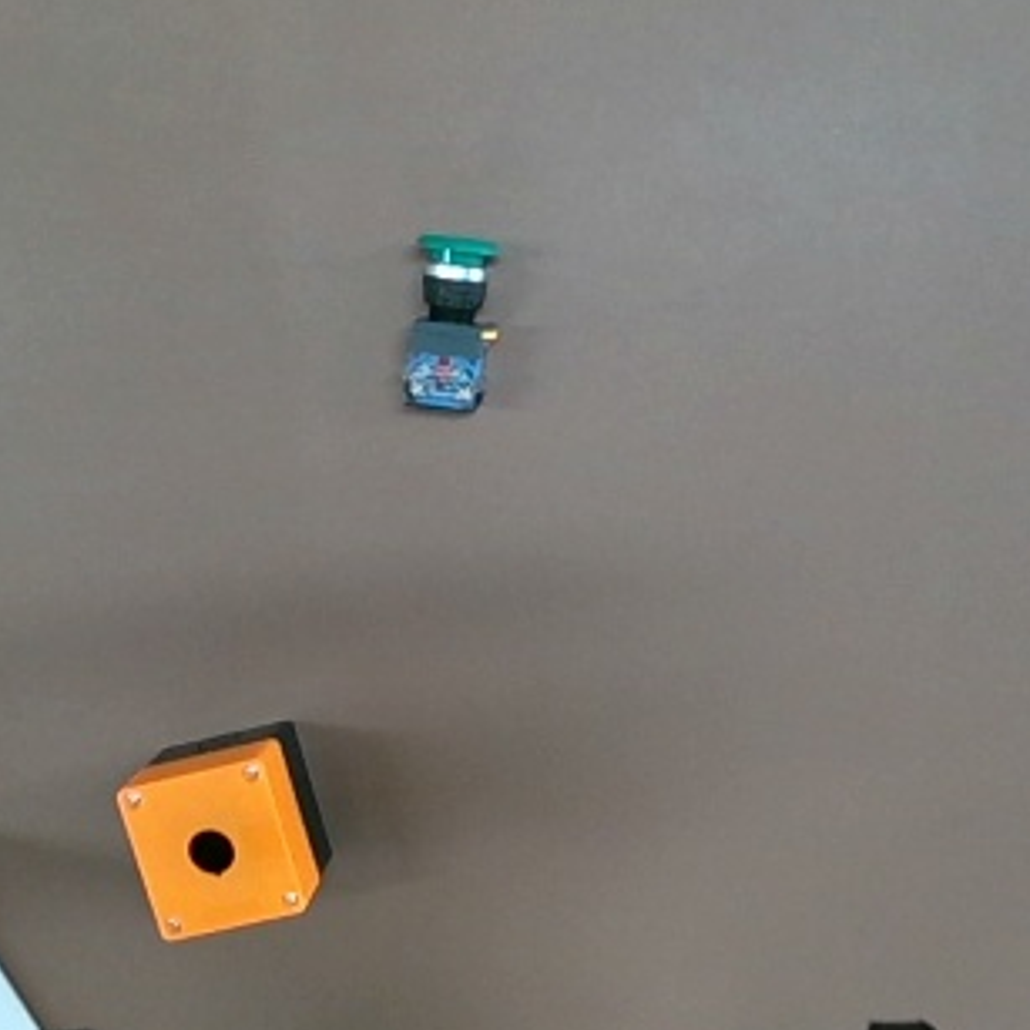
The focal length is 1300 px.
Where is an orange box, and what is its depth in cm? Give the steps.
Pixel: (223, 823)
Endpoints: (140, 858), (317, 807)
Size in pixels = sqrt((317 - 140)^2 + (858 - 807)^2) = 184 px
True size ≈ 8.6 cm
Distance = focal length * true size / size in pixels = 1300 * 8.6 / 184 = 60.8 cm
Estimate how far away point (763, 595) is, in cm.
63.9
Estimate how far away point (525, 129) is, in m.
0.602
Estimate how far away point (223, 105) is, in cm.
60.3
